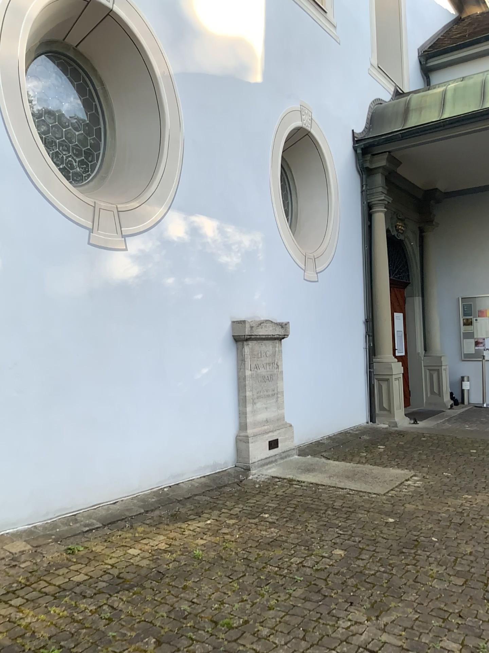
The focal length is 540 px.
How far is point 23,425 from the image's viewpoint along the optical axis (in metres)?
3.74

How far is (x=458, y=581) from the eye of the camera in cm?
304

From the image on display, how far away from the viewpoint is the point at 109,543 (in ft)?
11.9

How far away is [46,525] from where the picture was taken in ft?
12.6

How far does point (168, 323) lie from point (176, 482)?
1417 mm

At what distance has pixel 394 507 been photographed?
436 centimetres

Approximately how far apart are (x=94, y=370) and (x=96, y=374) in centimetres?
5

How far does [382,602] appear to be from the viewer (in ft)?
9.15

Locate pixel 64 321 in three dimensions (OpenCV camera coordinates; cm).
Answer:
(-135, 2, 408)

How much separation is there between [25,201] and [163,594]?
274cm

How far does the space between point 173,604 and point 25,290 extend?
2.29 meters

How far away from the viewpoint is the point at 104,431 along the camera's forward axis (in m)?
4.34

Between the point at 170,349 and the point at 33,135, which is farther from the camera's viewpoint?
the point at 170,349

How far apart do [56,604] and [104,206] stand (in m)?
2.95

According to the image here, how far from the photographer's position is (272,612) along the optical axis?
2.70m

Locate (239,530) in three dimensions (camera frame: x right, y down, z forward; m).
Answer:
(-0.03, 1.50, 3.85)

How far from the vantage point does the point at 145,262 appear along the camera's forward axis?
4.82 meters

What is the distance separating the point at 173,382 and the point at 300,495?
1.50 m

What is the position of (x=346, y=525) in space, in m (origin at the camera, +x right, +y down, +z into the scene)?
(0.75, 1.50, 3.96)
